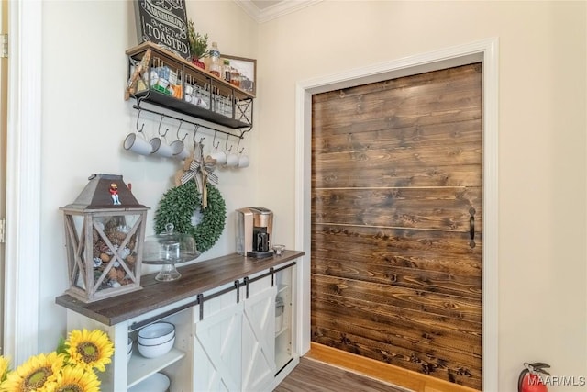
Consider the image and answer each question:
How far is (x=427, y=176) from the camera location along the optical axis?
189cm

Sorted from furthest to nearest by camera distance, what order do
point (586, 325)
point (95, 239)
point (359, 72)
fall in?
point (359, 72)
point (586, 325)
point (95, 239)

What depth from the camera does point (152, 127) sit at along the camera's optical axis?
1618mm

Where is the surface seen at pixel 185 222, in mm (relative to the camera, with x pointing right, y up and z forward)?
(-634, -156, 1665)

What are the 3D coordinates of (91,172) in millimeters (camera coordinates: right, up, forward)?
(-957, 113, 1340)

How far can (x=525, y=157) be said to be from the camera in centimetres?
154

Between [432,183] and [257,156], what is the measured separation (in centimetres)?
135

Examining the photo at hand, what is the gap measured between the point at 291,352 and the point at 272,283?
2.12ft

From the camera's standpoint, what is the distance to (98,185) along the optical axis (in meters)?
1.16

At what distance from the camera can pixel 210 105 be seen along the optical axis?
1.74 metres

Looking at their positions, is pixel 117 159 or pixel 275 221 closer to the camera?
pixel 117 159

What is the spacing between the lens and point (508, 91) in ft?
5.16

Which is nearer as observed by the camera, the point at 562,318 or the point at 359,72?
the point at 562,318

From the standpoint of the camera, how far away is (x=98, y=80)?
1.37m

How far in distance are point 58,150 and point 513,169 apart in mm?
2270

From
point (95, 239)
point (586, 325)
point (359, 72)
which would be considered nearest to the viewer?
point (95, 239)

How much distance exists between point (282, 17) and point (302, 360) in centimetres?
271

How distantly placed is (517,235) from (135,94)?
7.12 ft

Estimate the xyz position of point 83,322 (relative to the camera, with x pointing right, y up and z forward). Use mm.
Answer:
(-834, -504, 1127)

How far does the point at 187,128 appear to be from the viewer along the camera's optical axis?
1.82 metres

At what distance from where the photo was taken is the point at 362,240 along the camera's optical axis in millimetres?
2107

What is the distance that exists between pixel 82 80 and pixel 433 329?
2450mm
